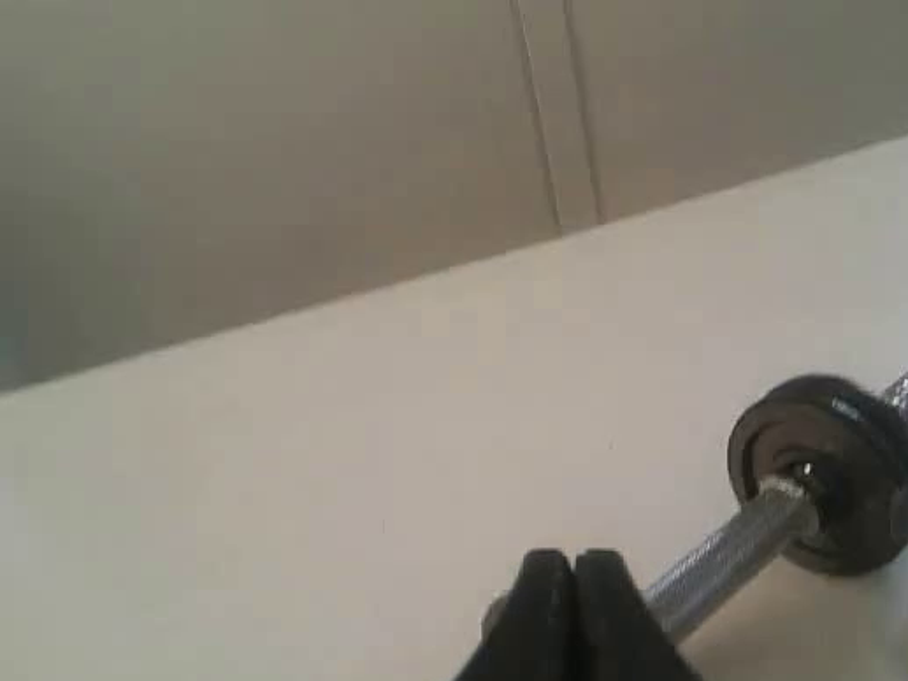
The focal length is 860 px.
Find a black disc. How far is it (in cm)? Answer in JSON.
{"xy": [817, 430], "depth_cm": 36.4}
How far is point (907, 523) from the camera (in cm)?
35.6
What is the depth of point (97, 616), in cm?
43.7
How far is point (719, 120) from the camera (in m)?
1.056
